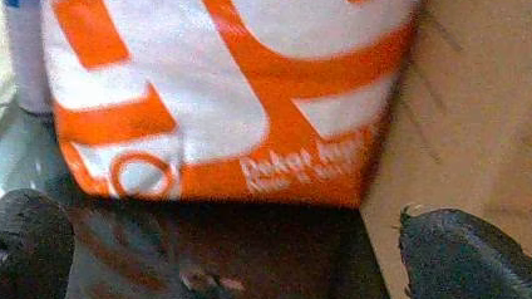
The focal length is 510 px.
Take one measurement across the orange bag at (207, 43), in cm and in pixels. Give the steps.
Physical span ~ 27.4 cm
Endpoints: (45, 43), (408, 43)
Apparent span = 408 - 45 = 363 px
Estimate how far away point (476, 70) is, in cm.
27.5
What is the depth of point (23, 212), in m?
0.087
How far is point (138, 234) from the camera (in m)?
0.412
